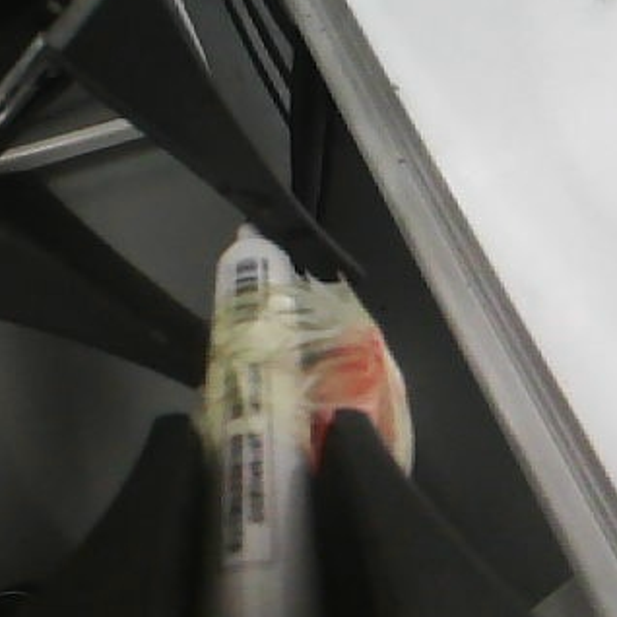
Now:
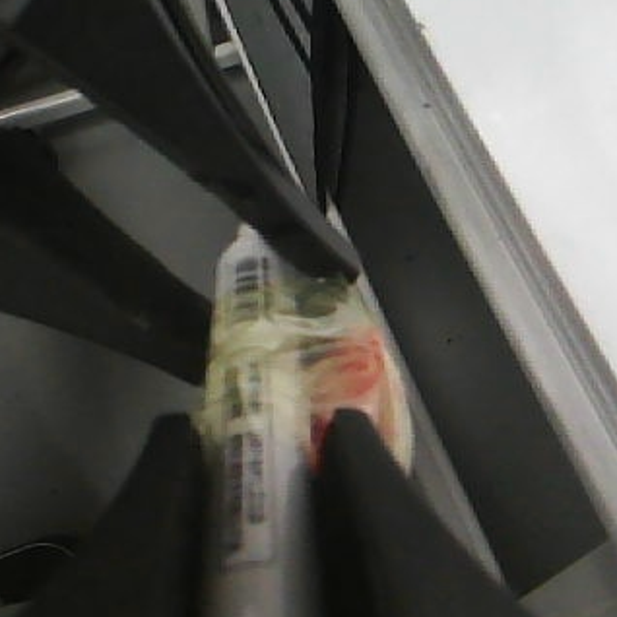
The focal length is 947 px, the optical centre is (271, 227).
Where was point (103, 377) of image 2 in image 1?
[77, 424]
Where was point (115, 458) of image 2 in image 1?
[87, 507]
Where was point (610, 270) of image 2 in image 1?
[569, 316]
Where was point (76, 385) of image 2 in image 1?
[49, 432]
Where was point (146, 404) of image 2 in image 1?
[122, 447]
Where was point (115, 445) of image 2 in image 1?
[87, 493]
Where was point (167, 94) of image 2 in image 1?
moved
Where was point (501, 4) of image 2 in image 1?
[470, 70]
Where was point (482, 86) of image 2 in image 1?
[452, 144]
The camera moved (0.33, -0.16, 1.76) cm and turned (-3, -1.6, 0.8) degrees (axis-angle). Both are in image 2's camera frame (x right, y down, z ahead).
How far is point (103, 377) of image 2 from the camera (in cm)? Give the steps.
Match in image 1: (77, 424)
Lens distortion: small
With the camera's turn undone = (77, 424) rotated by (3, 1.6, -0.8) degrees = (108, 374)
Shift in x = 108 - 103 = 5 px, too small to triangulate
Depth by eye ~ 123.0 cm
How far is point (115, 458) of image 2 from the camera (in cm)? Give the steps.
Match in image 1: (87, 507)
Lens distortion: small
With the camera's turn undone = (87, 507) rotated by (3, 1.6, -0.8) degrees = (120, 455)
Shift in x = 120 - 115 = 5 px, too small to triangulate
Depth by eye ~ 118.1 cm
